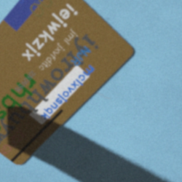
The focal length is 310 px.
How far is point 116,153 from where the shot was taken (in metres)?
0.165

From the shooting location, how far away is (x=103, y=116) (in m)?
0.157

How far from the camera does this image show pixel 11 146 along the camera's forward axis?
16.1cm

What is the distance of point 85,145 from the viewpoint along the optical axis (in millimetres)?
163

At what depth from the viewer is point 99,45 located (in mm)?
143

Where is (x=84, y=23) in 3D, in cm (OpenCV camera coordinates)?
(-0.3, -3.0, 13.9)

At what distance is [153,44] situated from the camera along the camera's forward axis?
0.145 m

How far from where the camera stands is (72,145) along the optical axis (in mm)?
163

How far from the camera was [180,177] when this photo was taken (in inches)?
6.78

